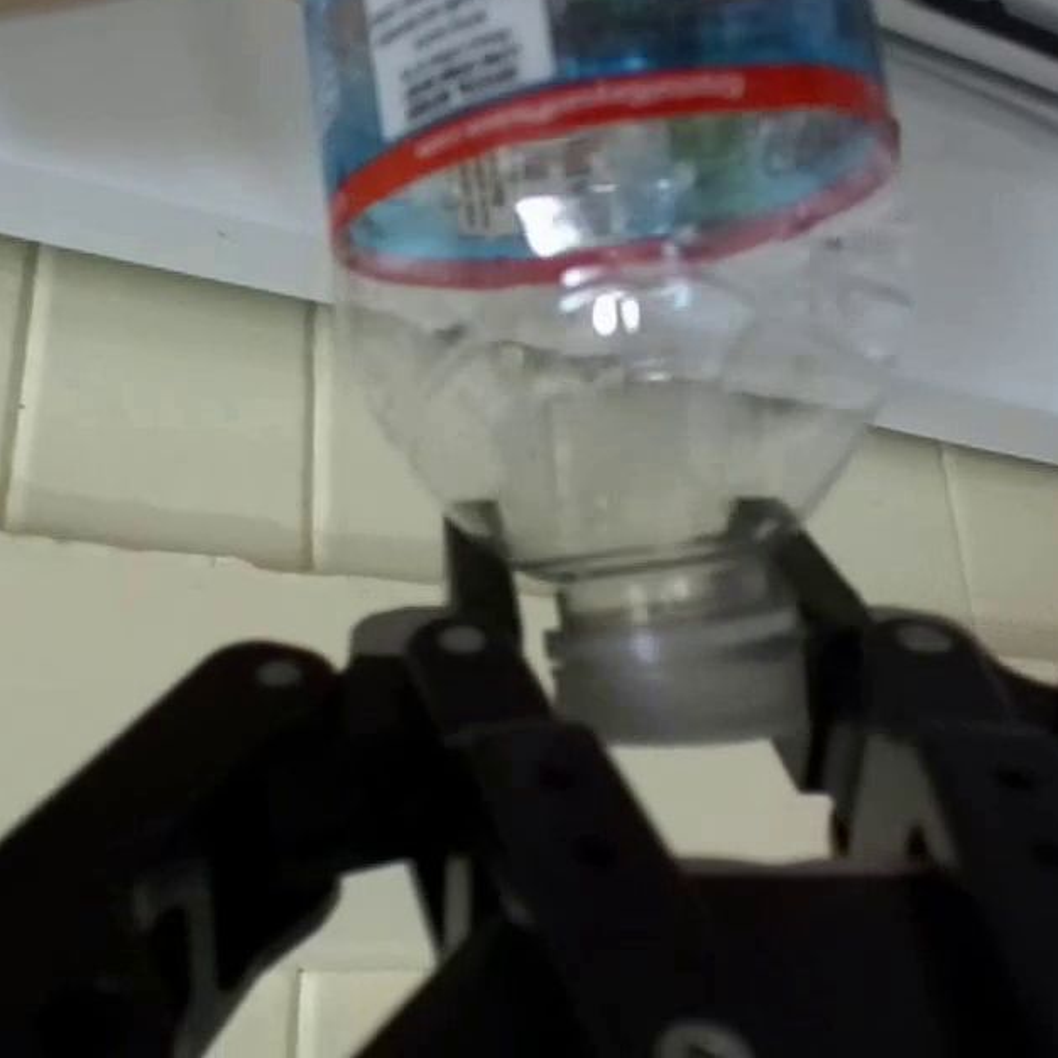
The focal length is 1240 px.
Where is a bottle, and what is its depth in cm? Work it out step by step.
Position in the image: (605, 125)
Edge pixels: (338, 309), (905, 255)
Size in pixels = √((905 − 338)² + (309 − 255)²) = 570 px
Real size ≈ 6.1 cm
Distance from the camera = focal length × real size / size in pixels = 1240 × 6.1 / 570 = 13.3 cm
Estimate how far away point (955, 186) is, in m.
0.415
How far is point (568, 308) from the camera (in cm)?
12.5
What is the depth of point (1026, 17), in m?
0.400
